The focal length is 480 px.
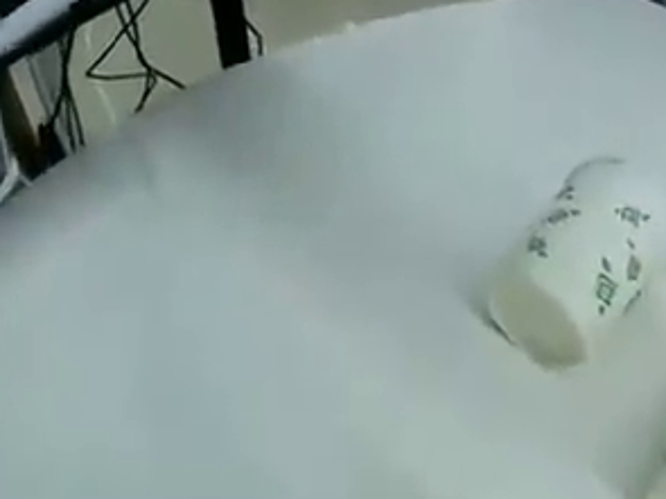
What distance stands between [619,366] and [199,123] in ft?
1.281

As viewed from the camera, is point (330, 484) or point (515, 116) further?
point (515, 116)

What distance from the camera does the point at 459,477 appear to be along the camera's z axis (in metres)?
0.182

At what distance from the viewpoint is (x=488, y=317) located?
0.237 m

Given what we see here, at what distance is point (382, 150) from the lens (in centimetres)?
35.1

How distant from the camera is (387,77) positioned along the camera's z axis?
43.8 centimetres

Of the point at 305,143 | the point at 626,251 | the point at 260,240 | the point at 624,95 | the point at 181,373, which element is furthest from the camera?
the point at 624,95

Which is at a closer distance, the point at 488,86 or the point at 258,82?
the point at 488,86

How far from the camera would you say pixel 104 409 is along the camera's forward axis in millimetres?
233

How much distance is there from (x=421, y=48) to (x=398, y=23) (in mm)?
89

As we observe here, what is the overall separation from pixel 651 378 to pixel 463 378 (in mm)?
101

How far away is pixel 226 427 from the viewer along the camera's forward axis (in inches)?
8.48

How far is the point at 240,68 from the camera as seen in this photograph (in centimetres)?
49.7

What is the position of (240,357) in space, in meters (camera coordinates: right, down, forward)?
(-0.050, 0.053, 0.241)

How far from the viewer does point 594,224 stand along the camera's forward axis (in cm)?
19.4

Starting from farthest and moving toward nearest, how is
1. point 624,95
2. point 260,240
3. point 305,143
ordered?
point 624,95 → point 305,143 → point 260,240

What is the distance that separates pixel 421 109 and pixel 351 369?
24.7cm

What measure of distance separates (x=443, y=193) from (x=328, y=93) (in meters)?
0.176

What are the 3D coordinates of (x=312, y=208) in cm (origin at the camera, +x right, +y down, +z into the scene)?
(-1.4, -2.7, 31.3)

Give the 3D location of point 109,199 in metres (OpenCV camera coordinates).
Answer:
(-0.187, -0.049, 0.365)

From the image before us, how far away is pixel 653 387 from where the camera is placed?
193 millimetres

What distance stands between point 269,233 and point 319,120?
0.437ft

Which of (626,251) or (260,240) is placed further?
(260,240)
